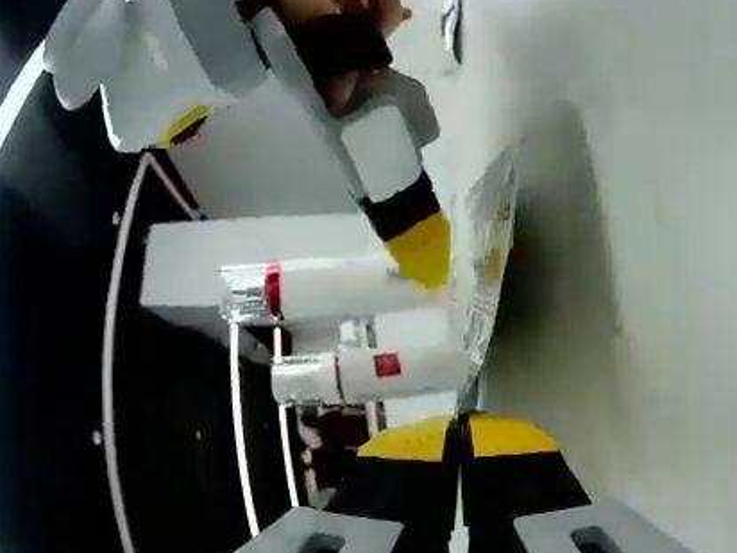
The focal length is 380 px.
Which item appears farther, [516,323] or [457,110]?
[457,110]

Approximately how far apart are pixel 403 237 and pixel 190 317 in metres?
3.270

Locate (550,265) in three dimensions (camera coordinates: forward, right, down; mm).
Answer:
(145, 75, -4)

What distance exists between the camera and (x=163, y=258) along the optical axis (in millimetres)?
2801

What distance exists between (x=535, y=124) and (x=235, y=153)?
3466 mm

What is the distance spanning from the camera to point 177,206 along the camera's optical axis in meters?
3.534

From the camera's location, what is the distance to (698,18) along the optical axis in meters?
0.048

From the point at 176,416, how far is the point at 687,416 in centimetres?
387.7

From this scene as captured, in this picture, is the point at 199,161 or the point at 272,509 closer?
the point at 199,161

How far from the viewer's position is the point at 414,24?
1.279 feet

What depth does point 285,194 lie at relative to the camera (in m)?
3.859

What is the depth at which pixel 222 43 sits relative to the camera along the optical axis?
92 mm

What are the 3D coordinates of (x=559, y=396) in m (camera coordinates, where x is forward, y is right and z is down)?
(0.143, 0.079, 0.054)

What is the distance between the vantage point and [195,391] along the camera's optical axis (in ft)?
11.913

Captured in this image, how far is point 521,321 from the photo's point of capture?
17.9 cm

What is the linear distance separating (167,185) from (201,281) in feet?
4.107
